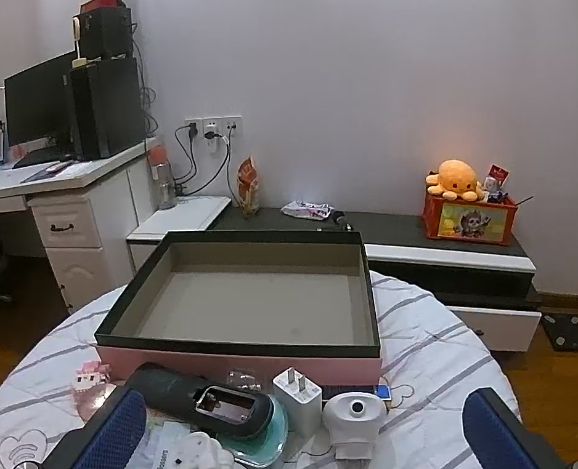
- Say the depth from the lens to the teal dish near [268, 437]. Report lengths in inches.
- 10.2 in
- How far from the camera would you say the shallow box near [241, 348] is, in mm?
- 321 mm
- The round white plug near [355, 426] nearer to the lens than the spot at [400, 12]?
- yes
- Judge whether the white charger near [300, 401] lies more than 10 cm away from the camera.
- yes
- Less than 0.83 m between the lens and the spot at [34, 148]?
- no
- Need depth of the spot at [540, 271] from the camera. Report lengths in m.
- 1.469 m
